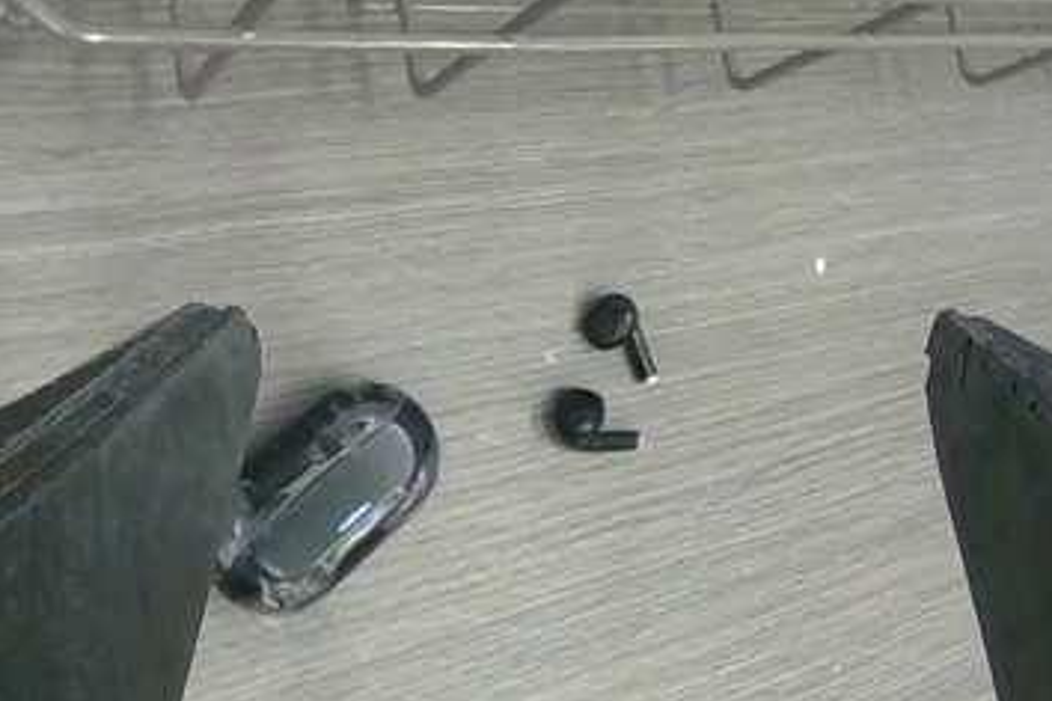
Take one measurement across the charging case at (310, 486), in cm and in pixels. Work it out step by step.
Physical size ≈ 3.8 cm
Edges: (269, 440), (369, 554)
Size in pixels = √((369 - 269)² + (554 - 440)²) = 152 px
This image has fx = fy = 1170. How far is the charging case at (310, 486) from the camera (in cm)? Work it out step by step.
Distance from the camera = focal length × physical size / size in pixels = 1170 × 3.8 / 152 = 29.2 cm
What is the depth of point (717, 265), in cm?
39.0
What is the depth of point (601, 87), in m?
0.383
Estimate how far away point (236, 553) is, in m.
0.273
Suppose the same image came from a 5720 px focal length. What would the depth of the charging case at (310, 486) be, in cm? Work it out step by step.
Distance from the camera = focal length × physical size / size in pixels = 5720 × 3.8 / 152 = 143.0 cm
